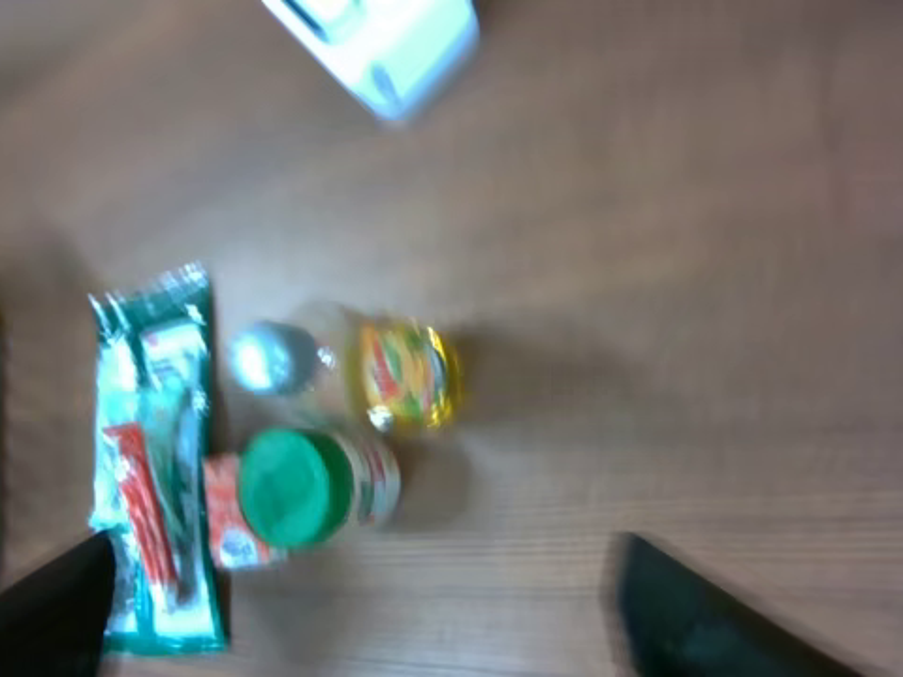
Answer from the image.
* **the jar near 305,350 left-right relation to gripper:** Left
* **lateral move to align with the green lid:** 40 mm to the left
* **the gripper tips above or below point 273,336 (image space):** Below
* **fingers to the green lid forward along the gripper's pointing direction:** 198 mm
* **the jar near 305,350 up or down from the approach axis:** Down
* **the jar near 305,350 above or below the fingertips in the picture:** Above
